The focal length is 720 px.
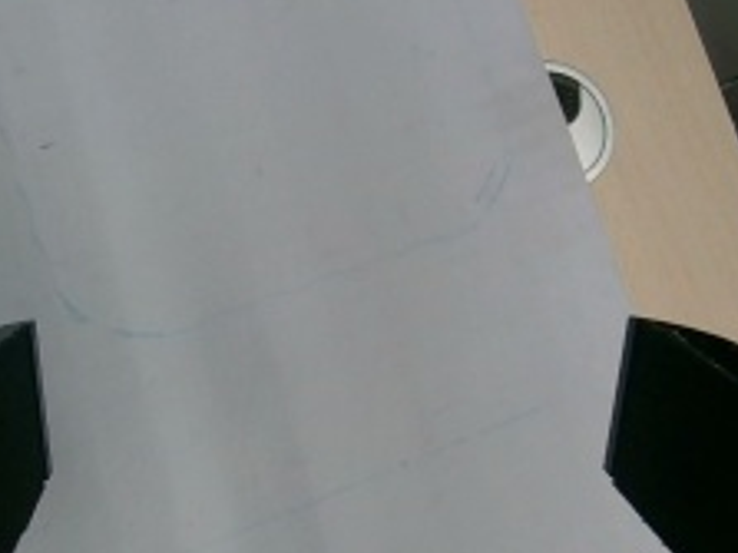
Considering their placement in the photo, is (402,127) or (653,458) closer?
(653,458)

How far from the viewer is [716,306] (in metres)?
0.339

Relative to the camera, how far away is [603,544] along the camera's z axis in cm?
28.0

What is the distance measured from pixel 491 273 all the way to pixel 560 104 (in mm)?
90

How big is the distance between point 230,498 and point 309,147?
0.129 meters

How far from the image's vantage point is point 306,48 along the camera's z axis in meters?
0.271

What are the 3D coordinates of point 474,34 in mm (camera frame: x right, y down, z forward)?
(39, -93, 292)

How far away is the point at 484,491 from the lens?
269 mm

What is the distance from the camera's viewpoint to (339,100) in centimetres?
27.2

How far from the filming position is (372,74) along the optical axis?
277 millimetres

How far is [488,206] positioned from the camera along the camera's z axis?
11.18 inches

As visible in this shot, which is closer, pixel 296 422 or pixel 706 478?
pixel 706 478

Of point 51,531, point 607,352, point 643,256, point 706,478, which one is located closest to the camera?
point 706,478

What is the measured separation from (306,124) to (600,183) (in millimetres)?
137

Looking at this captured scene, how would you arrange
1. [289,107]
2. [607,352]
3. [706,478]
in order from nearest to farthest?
[706,478]
[289,107]
[607,352]

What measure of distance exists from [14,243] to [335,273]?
0.113 meters

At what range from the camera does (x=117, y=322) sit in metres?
0.237

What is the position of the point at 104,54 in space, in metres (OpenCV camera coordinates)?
(-0.094, -0.079, 0.248)

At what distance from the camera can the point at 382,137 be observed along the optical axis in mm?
275

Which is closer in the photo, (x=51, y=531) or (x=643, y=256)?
(x=51, y=531)

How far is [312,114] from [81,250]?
3.83 inches

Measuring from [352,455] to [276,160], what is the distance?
0.109m

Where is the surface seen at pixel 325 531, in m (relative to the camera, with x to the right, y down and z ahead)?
(-0.015, 0.089, 0.249)
